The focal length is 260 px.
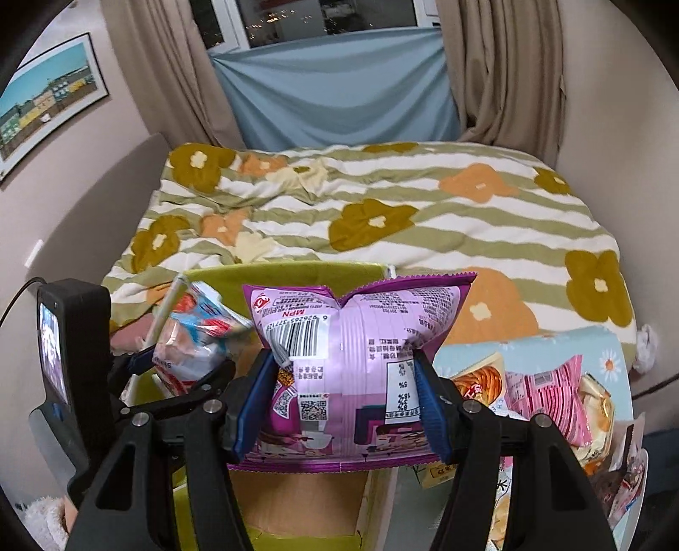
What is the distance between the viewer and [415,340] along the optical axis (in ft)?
0.327

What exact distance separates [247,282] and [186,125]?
4.335 feet

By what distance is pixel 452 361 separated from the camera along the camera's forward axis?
284 mm

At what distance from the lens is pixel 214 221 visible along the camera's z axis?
35.32 inches

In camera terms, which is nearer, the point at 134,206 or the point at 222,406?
the point at 222,406

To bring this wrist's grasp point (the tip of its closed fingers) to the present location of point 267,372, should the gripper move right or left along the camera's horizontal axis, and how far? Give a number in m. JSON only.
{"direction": "left", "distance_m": 0.028}

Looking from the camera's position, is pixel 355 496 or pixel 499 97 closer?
pixel 355 496

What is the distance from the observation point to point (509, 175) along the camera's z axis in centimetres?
73.7

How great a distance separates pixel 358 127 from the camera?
3.957ft

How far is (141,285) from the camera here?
62.3 cm

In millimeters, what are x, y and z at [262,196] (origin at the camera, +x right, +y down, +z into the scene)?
(-281, -343, 884)

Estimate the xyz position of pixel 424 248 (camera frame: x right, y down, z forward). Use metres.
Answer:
(0.207, -0.101, 0.612)

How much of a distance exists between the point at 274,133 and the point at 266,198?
2.154 feet

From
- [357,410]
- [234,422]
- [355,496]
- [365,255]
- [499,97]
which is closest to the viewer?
[234,422]

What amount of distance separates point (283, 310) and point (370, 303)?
0.038 m

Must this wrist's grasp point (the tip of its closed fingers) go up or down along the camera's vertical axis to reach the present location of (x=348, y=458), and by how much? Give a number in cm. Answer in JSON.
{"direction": "down", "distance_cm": 3.8}

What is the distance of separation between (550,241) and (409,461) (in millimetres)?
770

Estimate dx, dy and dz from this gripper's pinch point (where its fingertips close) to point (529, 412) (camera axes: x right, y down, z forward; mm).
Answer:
(178, 80, 48)

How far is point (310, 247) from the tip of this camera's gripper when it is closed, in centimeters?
59.2

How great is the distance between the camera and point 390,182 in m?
0.830

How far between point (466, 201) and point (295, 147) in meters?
1.045

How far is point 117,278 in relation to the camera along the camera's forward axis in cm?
66.6

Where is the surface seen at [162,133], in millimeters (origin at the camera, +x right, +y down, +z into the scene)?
(-993, -873, 1008)

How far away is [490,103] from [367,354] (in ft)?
4.022

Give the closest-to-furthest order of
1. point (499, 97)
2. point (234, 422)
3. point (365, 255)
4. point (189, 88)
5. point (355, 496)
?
point (234, 422) < point (355, 496) < point (365, 255) < point (499, 97) < point (189, 88)

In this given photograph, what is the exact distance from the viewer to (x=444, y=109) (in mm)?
1029

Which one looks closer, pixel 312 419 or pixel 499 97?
pixel 312 419
